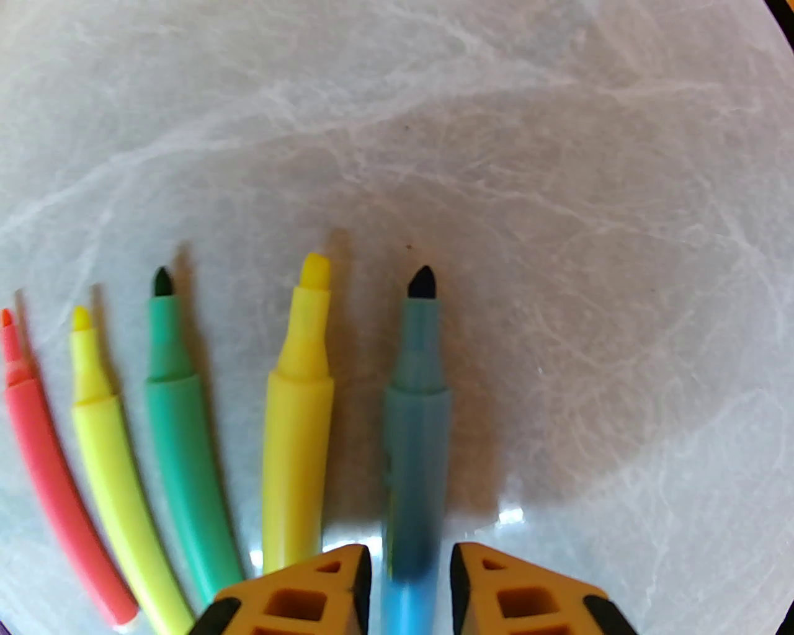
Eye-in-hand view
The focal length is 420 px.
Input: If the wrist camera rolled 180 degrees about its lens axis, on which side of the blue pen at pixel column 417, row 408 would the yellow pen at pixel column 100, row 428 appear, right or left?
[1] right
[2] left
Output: 1
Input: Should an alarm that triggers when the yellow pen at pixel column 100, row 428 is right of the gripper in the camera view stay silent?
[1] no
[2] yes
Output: 2
